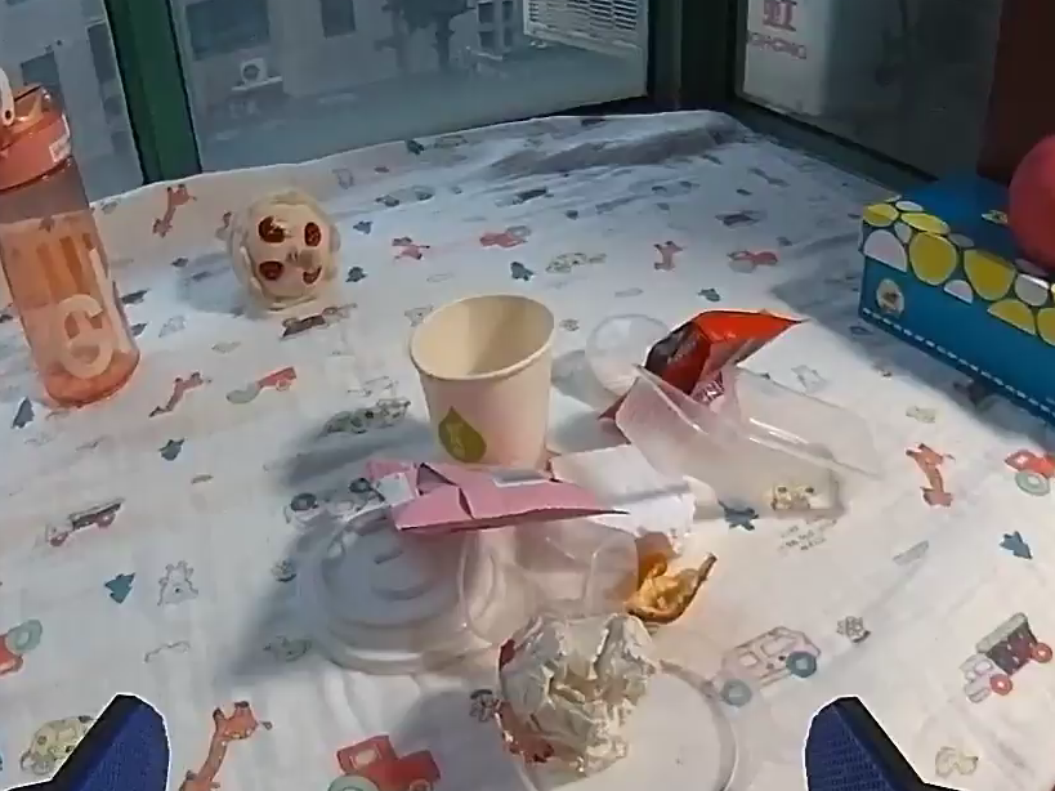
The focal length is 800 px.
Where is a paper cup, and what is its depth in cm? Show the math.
Position in the image: (484, 396)
Edges: (417, 377), (551, 384)
Span in pixels = √((551 − 417)² + (384 − 377)²) = 134 px
Physical span ≈ 6.1 cm
Distance = focal length × physical span / span in pixels = 800 × 6.1 / 134 = 36.4 cm
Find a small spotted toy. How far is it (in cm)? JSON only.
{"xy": [290, 246], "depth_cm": 52.9}
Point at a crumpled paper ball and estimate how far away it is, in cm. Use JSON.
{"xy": [579, 693], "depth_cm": 24.4}
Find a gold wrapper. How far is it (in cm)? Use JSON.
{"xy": [673, 581], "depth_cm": 32.9}
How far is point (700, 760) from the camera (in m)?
0.276
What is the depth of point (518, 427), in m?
0.365
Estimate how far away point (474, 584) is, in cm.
34.4
